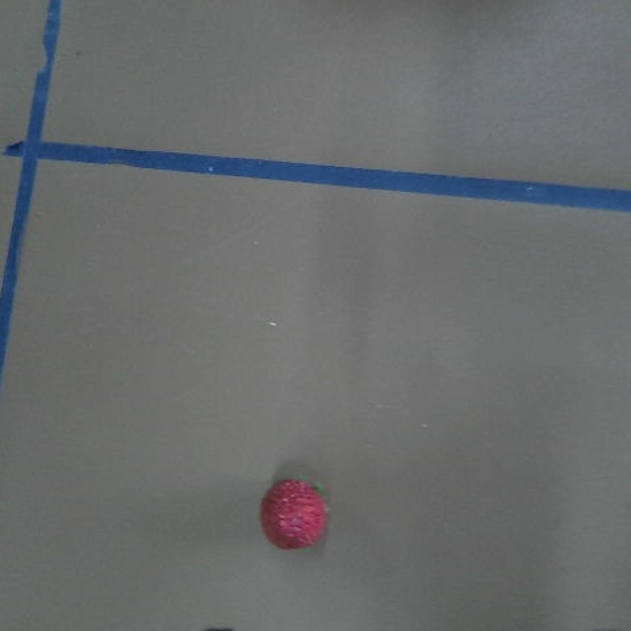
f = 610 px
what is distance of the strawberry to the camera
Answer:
about 27.5 cm
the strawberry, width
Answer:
about 3.0 cm
